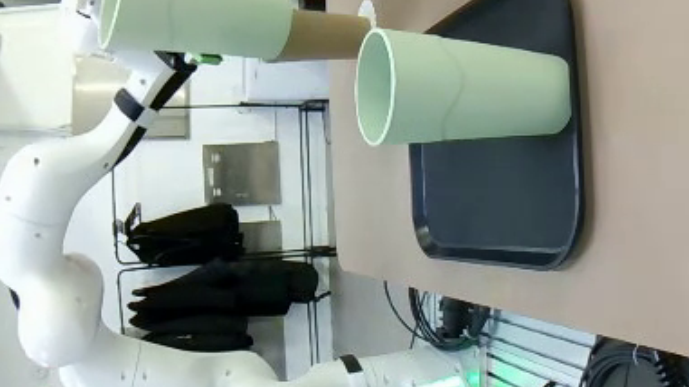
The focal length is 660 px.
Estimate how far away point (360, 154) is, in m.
1.022
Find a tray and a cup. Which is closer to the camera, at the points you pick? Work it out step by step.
Tray: at (496, 201), depth ≈ 63.4 cm
Cup: at (427, 87), depth ≈ 44.1 cm
Compare the depths: 44.1 < 63.4
Answer: cup
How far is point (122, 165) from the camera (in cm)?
381.4
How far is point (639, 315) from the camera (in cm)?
44.9
